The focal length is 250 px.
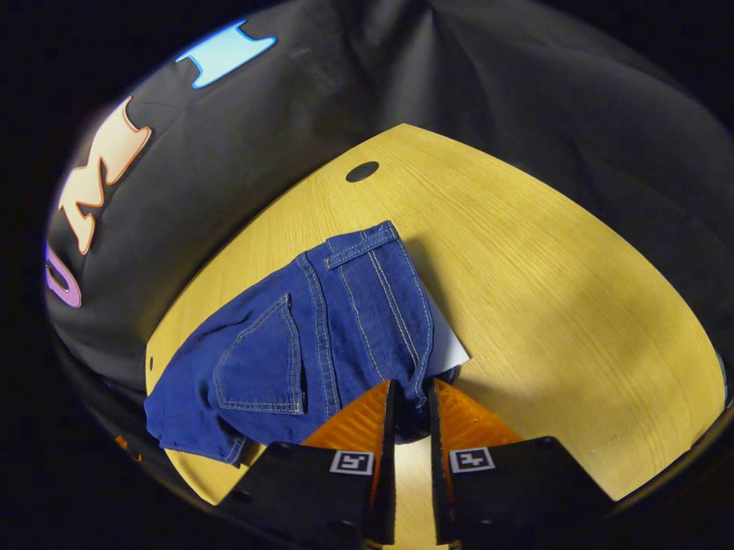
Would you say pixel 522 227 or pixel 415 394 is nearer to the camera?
pixel 415 394

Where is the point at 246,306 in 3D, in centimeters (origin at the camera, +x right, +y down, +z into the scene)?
(-13.4, 3.7, 24.4)

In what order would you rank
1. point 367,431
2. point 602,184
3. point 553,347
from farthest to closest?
point 602,184
point 553,347
point 367,431

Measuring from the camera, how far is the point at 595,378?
82mm

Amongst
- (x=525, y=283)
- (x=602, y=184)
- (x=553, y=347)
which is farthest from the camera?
(x=602, y=184)

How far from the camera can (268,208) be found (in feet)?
1.49

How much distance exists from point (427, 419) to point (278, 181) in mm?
497

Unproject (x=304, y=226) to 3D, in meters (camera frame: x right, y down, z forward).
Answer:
(-0.089, -0.076, 0.331)

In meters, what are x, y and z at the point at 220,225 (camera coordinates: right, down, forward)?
(-0.316, -0.117, 0.444)

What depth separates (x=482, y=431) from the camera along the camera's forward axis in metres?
0.07

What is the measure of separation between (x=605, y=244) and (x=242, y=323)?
349 mm

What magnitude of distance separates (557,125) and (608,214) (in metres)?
0.28

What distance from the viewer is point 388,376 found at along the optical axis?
13.5 cm

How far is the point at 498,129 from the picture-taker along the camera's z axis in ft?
1.57

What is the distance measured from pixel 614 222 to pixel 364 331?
0.65 m

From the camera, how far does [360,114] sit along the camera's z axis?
1.293 ft

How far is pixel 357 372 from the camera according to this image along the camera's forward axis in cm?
14.8

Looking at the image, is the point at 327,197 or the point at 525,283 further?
the point at 327,197

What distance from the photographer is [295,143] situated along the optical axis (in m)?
0.39

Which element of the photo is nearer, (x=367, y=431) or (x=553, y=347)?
(x=367, y=431)

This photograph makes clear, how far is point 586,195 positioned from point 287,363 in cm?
71.6

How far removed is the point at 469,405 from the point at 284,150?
0.50 meters

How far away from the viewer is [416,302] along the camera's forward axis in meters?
0.15
